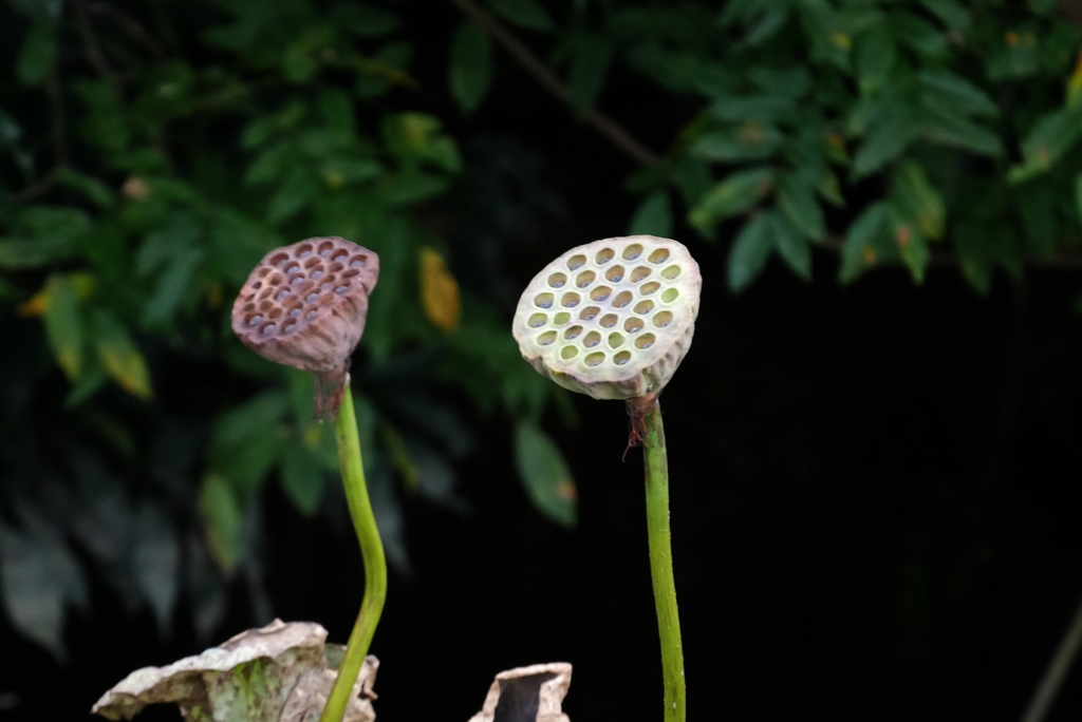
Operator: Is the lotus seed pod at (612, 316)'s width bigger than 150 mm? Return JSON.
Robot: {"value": false}
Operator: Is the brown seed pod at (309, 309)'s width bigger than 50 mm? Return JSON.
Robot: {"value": true}
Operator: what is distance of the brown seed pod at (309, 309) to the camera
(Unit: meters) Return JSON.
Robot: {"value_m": 1.047}
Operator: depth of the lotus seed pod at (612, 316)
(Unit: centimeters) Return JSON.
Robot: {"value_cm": 103.2}
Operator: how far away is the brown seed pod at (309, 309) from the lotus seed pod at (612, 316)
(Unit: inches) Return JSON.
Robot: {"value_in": 6.5}
